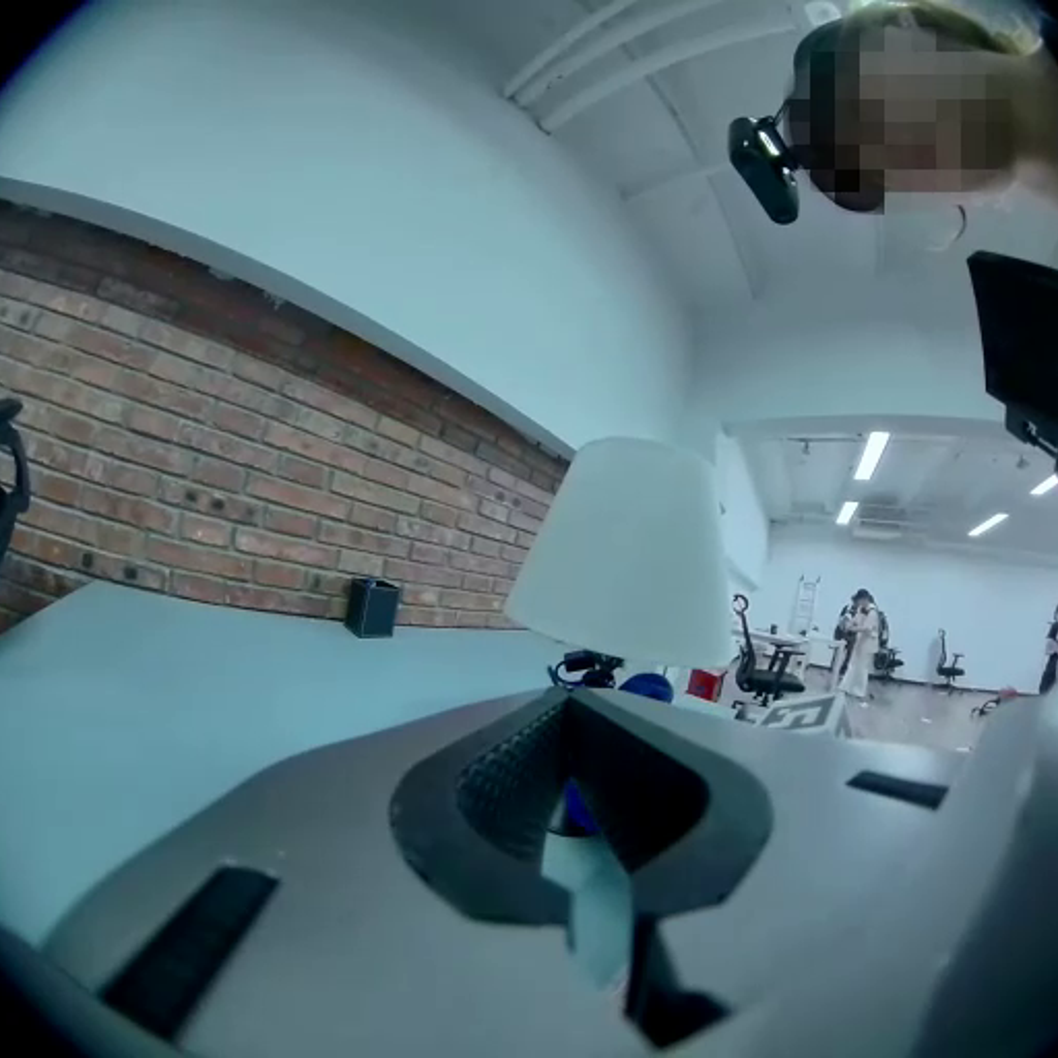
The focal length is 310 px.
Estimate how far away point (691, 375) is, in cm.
202.7
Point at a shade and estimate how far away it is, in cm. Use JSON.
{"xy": [618, 546], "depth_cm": 22.0}
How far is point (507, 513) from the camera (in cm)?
105.4
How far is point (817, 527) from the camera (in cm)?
476.3
